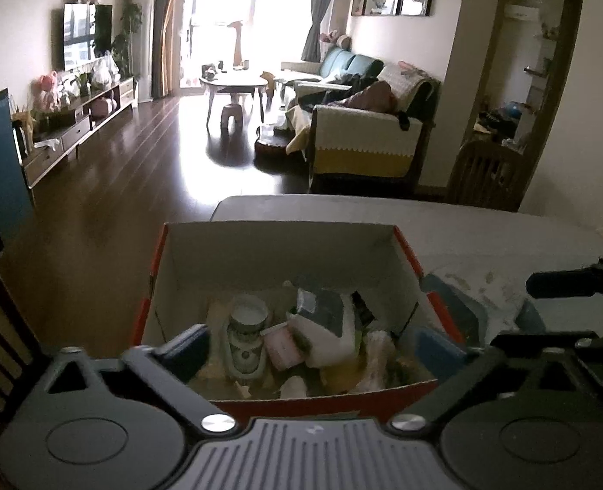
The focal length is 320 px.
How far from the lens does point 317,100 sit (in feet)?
7.789

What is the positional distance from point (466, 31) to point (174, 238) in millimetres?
2232

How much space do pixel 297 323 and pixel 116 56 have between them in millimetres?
4374

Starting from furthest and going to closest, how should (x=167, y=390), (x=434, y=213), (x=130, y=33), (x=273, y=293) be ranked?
(x=130, y=33) > (x=434, y=213) > (x=273, y=293) > (x=167, y=390)

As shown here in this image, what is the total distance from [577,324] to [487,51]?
2094 millimetres

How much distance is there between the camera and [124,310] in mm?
1280

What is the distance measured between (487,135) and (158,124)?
3.549 meters

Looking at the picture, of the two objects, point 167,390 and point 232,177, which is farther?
point 232,177

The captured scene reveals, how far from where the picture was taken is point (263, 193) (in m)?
2.170

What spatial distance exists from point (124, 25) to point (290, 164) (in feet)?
9.811

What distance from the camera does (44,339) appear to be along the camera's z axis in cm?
105.3

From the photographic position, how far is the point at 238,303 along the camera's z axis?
1.067ft

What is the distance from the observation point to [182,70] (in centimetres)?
406.3

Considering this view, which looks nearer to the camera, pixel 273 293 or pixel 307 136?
pixel 273 293

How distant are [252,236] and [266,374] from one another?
156mm

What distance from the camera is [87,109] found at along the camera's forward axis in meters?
2.546

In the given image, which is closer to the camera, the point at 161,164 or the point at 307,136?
the point at 307,136

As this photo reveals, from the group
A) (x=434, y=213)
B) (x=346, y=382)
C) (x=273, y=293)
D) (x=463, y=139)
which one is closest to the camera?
(x=346, y=382)

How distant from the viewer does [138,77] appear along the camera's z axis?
3555 mm

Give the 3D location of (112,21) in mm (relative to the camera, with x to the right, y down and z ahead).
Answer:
(-2316, -2695, 2719)

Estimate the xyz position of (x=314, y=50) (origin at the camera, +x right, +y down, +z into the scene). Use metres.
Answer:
(0.155, -2.808, 4.075)

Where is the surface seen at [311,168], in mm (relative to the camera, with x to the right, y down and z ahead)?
(60, -498, 2063)

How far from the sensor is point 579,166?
0.901 metres
